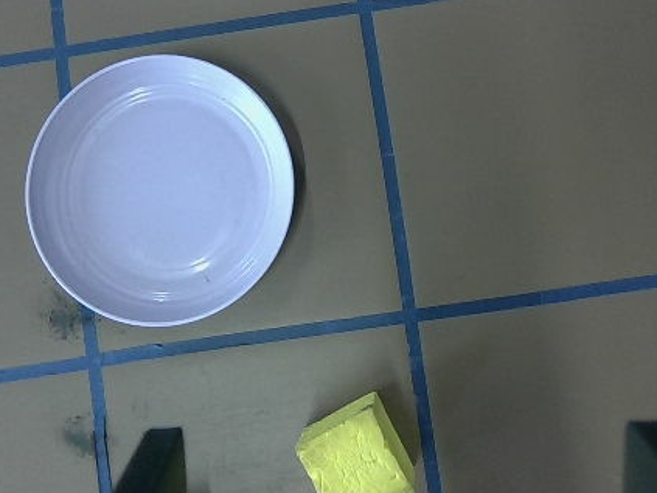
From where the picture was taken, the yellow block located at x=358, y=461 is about 469 millimetres away.
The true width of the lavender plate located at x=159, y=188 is 198 millimetres.
